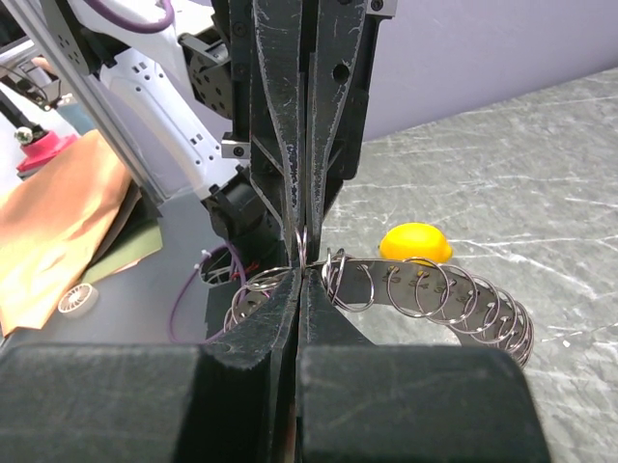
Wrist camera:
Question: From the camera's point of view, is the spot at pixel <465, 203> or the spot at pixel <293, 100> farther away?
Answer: the spot at pixel <465, 203>

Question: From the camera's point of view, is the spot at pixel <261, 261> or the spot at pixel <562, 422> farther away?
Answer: the spot at pixel <261, 261>

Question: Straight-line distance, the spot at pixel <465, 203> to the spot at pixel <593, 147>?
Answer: 221 millimetres

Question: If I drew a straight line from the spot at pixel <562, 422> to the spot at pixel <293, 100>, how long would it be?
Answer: 365 millimetres

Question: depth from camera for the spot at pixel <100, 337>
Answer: 582 millimetres

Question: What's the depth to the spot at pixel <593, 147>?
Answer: 580 millimetres

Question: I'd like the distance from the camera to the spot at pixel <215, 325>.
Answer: 526 millimetres

